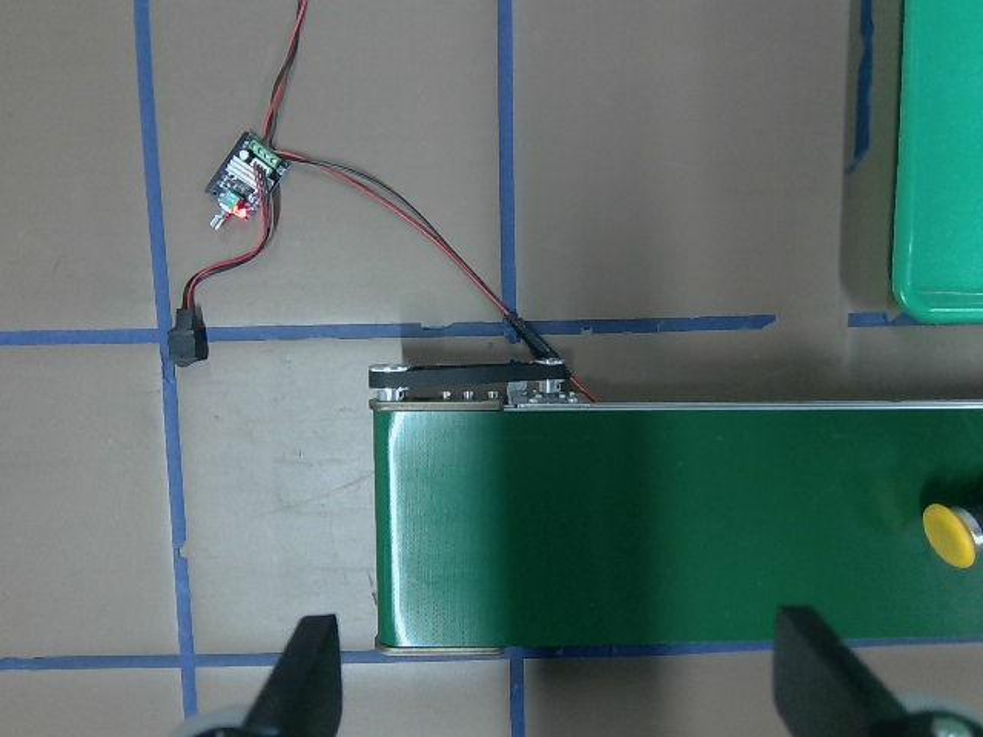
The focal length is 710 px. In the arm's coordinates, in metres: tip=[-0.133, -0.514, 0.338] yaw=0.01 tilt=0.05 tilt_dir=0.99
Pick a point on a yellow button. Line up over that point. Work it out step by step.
Yellow button: pixel (946, 530)
Going straight down, the gripper lands at: (507, 434)
Gap right in the picture ≈ 0.260 m
Gap up in the picture ≈ -0.061 m
Picture right, in the arm's axes = (cos(yaw), sin(yaw)) = (cos(0.01), sin(0.01)) = (1.000, 0.010)
Picture up, in the arm's axes = (-sin(yaw), cos(yaw)) = (-0.010, 1.000)
Move = gap right * picture right + gap up * picture up = 0.260 * (1.000, 0.010) + (-0.061) * (-0.010, 1.000) = (0.261, -0.058) m
Target = tip + move = (-0.133, -0.514) + (0.261, -0.058) = (0.128, -0.572) m
Length of the move = sqrt(0.261^2 + (-0.058)^2) = 0.267 m
Lined up already (within 0.02 m)? 0.267 >= 0.02, so no
